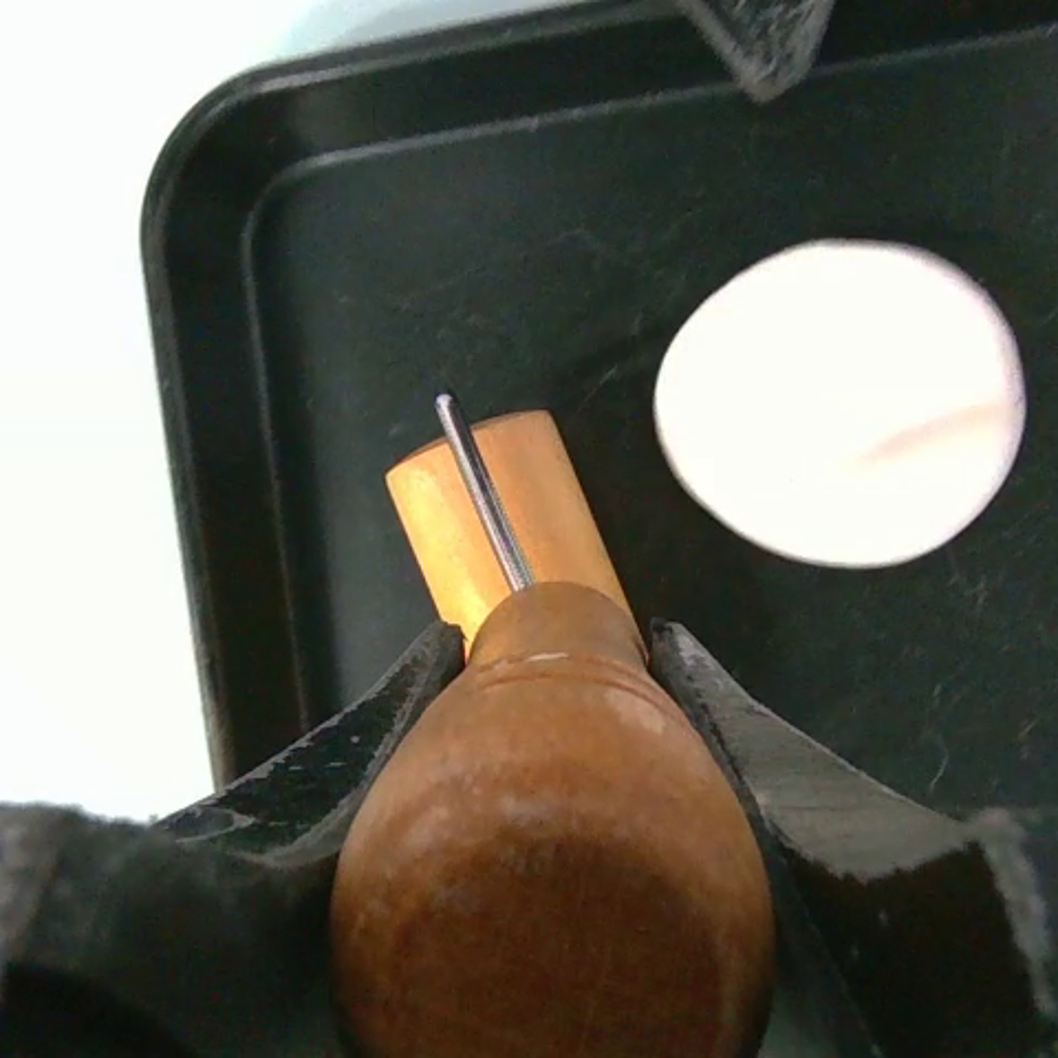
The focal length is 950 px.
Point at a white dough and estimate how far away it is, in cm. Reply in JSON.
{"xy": [838, 397], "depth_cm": 21.2}
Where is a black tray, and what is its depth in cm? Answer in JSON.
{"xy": [455, 208], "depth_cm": 23.2}
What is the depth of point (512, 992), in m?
0.06
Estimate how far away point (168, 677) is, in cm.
26.3
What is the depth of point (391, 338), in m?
0.24
